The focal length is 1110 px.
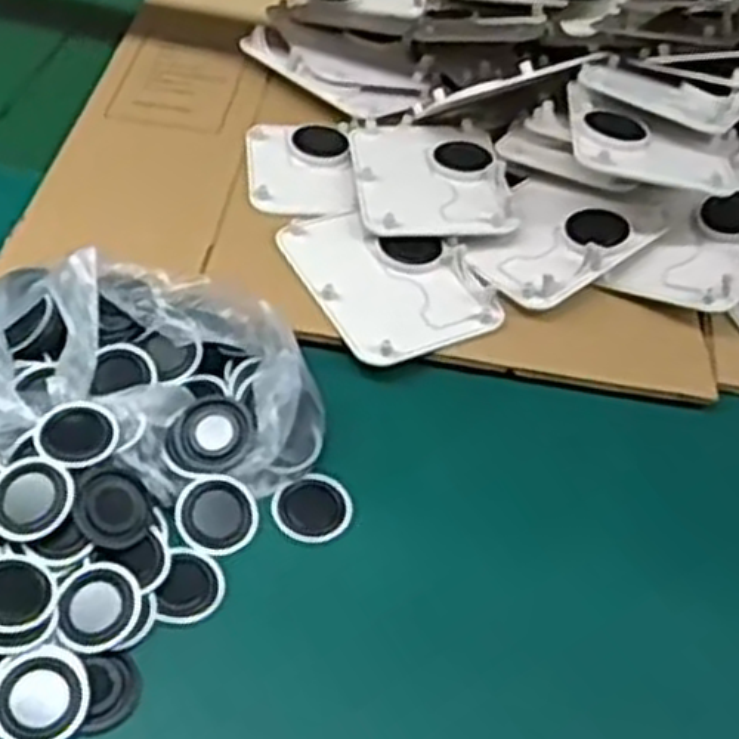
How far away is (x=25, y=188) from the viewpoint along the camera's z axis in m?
0.702

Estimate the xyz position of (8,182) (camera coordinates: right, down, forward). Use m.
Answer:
(-0.232, -0.120, 0.705)

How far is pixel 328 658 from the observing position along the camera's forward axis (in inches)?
21.29

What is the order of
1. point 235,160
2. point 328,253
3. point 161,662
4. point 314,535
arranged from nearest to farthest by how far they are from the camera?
point 161,662, point 314,535, point 328,253, point 235,160

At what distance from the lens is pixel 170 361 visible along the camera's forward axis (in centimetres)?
59.8

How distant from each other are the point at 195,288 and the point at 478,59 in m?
0.328

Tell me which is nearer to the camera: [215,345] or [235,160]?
[215,345]

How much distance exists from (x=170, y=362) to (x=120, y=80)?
0.291 metres

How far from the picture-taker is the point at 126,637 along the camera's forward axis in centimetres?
50.7

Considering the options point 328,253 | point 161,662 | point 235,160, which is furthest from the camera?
point 235,160

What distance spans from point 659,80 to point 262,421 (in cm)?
36.6

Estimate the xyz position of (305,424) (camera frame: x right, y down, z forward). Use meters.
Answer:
(-0.033, 0.027, 0.571)

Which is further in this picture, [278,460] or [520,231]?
[520,231]

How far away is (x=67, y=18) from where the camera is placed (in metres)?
0.867

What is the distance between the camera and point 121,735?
485 mm

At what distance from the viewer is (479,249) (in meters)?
0.678

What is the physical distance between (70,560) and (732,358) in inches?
15.23

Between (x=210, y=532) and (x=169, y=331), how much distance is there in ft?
0.373

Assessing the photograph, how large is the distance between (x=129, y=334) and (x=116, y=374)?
0.073 feet

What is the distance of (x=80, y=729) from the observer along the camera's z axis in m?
0.480

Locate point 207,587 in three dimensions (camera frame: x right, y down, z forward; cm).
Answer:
(-7.6, 10.1, 53.3)

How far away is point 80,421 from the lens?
22.50 inches

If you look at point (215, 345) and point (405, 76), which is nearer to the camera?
point (215, 345)
